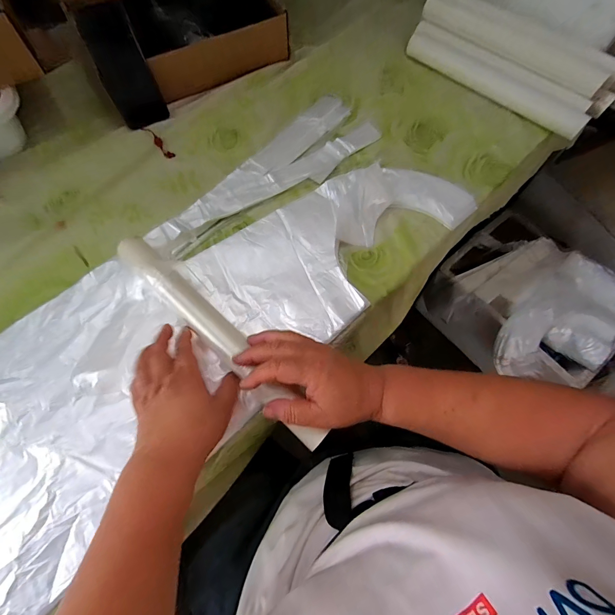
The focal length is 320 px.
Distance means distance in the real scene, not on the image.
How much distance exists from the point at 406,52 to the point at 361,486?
31.21 inches

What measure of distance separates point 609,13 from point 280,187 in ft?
2.129

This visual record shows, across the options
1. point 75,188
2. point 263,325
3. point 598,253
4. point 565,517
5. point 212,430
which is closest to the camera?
point 565,517

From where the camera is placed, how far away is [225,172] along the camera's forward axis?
0.534m

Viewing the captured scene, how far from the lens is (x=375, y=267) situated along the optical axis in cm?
46.4

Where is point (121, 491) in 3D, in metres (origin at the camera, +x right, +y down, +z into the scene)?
(-0.159, 0.157, 0.272)

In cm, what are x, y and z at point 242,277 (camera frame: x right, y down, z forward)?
(-9.2, -4.2, 44.8)

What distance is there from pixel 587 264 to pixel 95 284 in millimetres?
1124

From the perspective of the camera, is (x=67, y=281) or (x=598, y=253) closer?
(x=67, y=281)

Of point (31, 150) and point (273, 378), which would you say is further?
point (31, 150)

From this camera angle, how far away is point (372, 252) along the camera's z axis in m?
0.478

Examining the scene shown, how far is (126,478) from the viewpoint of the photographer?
0.912ft

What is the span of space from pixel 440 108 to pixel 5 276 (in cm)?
77.9

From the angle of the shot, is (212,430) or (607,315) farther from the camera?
(607,315)

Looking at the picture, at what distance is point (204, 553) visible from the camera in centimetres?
40.6

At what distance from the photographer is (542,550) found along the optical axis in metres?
0.188

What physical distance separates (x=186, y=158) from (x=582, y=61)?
27.30 inches

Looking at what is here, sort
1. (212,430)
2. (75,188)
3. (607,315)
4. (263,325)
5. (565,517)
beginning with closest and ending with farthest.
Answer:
(565,517), (212,430), (263,325), (75,188), (607,315)

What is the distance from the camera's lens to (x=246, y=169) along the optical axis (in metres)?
0.535

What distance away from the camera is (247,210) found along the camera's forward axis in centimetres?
50.4

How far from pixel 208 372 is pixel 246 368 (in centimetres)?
6.5

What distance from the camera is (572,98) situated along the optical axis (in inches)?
21.20

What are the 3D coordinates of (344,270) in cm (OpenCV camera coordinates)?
(5.4, -5.5, 47.1)
